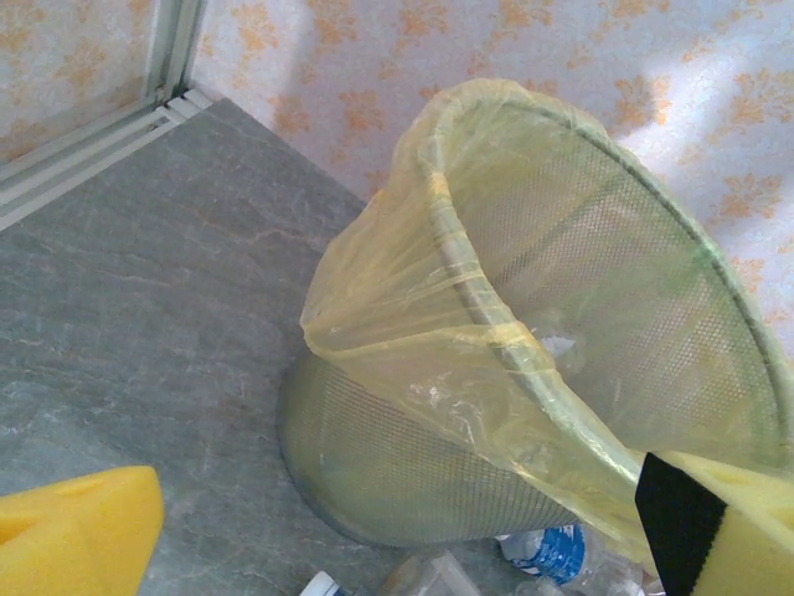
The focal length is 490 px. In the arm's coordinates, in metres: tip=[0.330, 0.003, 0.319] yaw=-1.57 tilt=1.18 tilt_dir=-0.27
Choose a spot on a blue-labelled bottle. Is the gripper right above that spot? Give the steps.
Blue-labelled bottle: at (546, 553)
Spot straight below the gripper: below the image
Error right in the image ≈ 0.302 m
Error up in the image ≈ 0.049 m
Image right, in the arm's axes = (cos(yaw), sin(yaw)) = (cos(-1.57), sin(-1.57)) = (0.001, -1.000)
Image up, in the arm's axes = (-sin(yaw), cos(yaw)) = (1.000, 0.001)
Move = error right × image right + error up × image up = 0.302 × (0.001, -1.000) + 0.049 × (1.000, 0.001) = (0.049, -0.302) m
Target = tip + move = (0.330, 0.003) + (0.049, -0.302) = (0.379, -0.299) m
Length of the move = √(0.049² + (-0.302)²) = 0.306 m
Lined up (within 0.02 m)? 0.306 ≥ 0.02, so no
